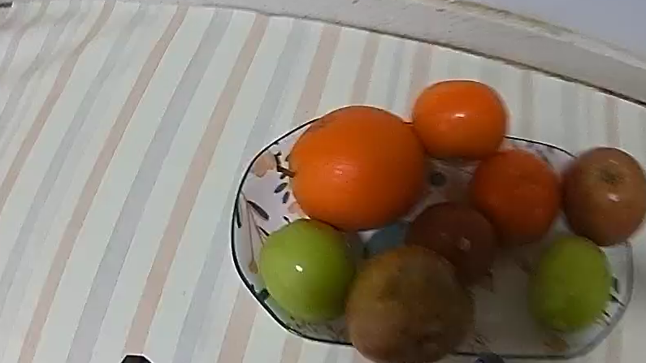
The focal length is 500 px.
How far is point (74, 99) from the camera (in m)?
0.391
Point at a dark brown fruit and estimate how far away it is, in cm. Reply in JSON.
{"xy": [408, 300], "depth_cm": 23.5}
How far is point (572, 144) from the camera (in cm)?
37.1
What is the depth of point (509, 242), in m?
0.303
